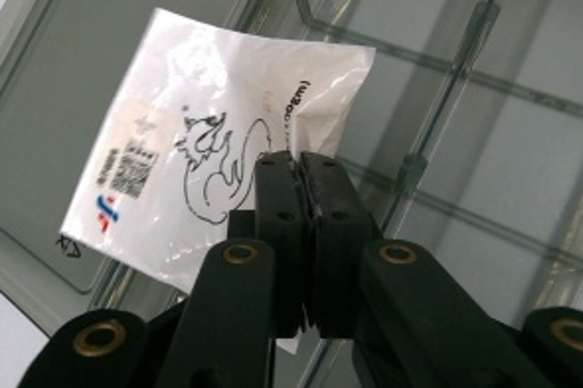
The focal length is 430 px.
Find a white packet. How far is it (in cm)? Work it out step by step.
Pixel: (230, 96)
Opposite edges: (158, 280), (261, 38)
Size in pixels = √((261 - 158)² + (280 - 38)²) = 263 px
Physical size ≈ 6.8 cm
Depth = focal length × physical size / size in pixels = 430 × 6.8 / 263 = 11.1 cm
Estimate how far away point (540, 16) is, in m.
0.15
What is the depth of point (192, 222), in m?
0.11
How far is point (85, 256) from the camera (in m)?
0.17
